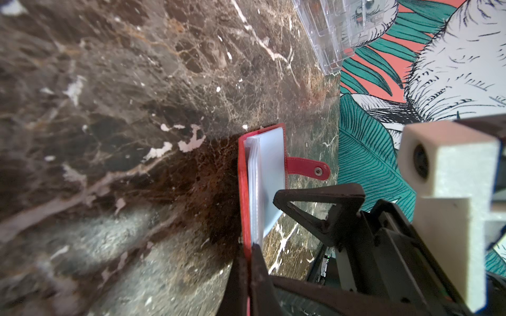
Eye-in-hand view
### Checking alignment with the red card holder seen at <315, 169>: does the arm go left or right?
right

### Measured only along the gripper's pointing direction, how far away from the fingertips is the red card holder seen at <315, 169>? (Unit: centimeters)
10 cm ahead.

